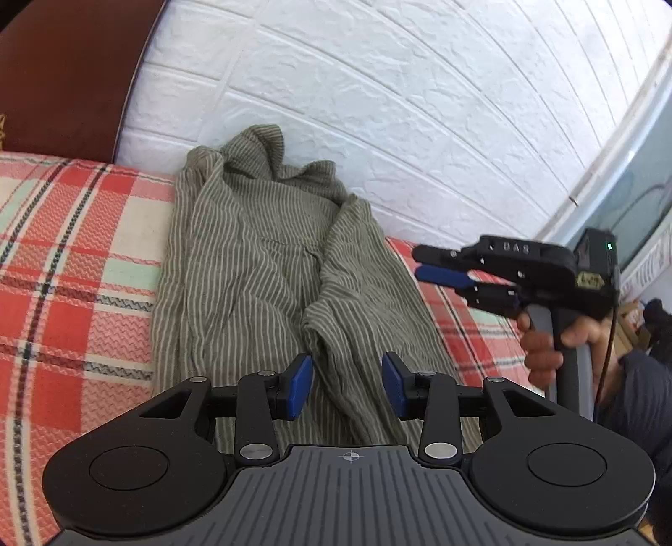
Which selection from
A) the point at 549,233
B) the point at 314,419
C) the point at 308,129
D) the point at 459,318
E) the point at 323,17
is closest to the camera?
the point at 314,419

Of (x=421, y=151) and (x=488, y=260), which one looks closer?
(x=488, y=260)

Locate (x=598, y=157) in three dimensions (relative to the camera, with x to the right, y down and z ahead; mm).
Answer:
(576, -288, 505)

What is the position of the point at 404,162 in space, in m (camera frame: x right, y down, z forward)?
(0.077, -0.166, 0.406)

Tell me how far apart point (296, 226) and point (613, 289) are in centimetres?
30.1

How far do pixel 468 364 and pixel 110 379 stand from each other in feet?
1.108

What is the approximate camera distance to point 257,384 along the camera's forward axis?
9.4cm

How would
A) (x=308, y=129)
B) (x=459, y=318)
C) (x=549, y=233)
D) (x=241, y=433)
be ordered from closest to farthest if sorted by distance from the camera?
(x=241, y=433) < (x=308, y=129) < (x=459, y=318) < (x=549, y=233)

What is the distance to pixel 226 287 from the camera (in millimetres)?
195

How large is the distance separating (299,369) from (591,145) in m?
0.730

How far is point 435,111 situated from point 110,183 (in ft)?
1.286

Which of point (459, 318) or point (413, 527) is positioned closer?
point (413, 527)

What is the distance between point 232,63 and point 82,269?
243 mm

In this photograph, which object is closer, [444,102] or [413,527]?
[413,527]

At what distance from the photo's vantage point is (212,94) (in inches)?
10.44

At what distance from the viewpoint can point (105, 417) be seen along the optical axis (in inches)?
4.65

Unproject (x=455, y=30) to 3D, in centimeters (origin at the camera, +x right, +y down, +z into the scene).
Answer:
(13.1, -30.9, 27.1)

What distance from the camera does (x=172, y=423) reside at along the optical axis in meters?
0.066

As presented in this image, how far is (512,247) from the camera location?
224 mm

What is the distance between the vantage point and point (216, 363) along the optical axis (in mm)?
158

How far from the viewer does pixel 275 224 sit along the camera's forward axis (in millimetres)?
295

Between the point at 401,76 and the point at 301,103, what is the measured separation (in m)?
0.124

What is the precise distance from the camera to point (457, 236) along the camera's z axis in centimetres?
55.0
